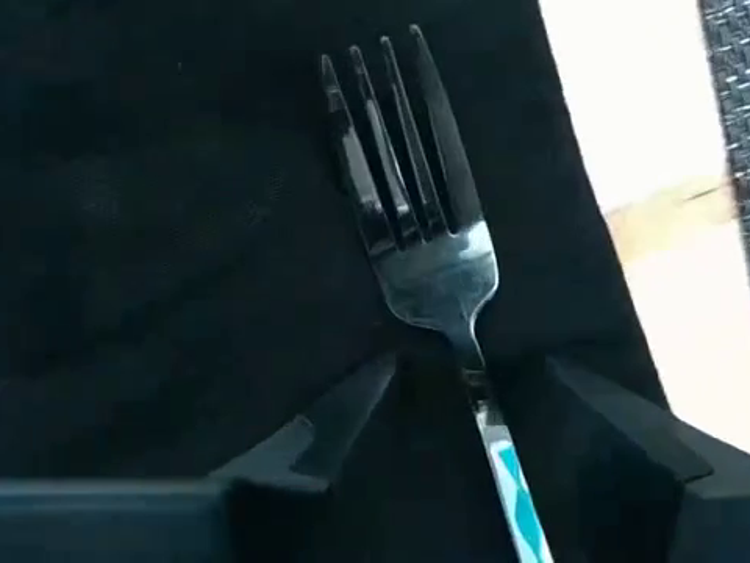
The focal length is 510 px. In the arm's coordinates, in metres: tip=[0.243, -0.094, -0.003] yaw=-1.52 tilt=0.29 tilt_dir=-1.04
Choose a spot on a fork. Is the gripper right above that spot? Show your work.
Fork: pixel (424, 249)
Where the gripper would land: (471, 377)
Offset right in the picture ≈ -0.012 m
Offset up in the picture ≈ 0.029 m
Picture right, in the arm's axes = (cos(yaw), sin(yaw)) = (cos(-1.52), sin(-1.52)) = (0.051, -0.999)
Picture up, in the arm's axes = (-sin(yaw), cos(yaw)) = (0.999, 0.051)
Move = offset right × picture right + offset up × picture up = -0.012 × (0.051, -0.999) + 0.029 × (0.999, 0.051) = (0.028, 0.013) m
Target = tip + move = (0.243, -0.094) + (0.028, 0.013) = (0.271, -0.081) m
Length of the move = √(0.028² + 0.013²) = 0.031 m
Lined up (within 0.02 m)? 0.031 ≥ 0.02, so no
